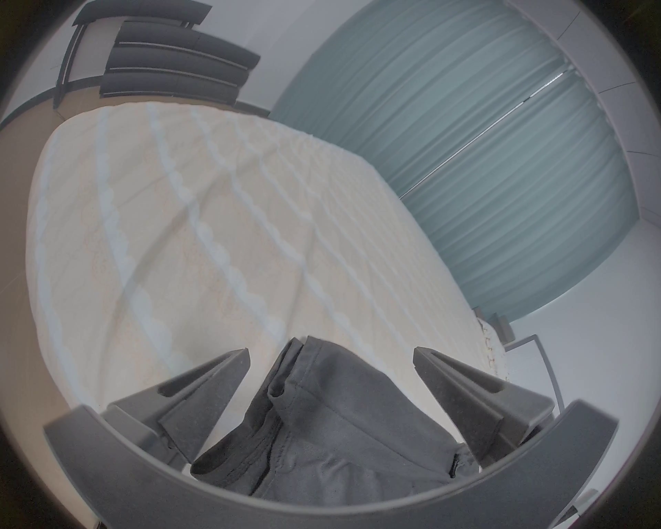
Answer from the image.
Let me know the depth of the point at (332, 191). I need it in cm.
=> 39.5
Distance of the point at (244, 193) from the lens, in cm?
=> 20.6
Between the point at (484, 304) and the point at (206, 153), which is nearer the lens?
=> point at (206, 153)
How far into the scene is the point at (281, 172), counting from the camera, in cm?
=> 28.8
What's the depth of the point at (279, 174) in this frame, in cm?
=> 28.1
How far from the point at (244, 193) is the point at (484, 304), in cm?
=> 208.7
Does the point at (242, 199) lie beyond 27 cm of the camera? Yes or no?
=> No.
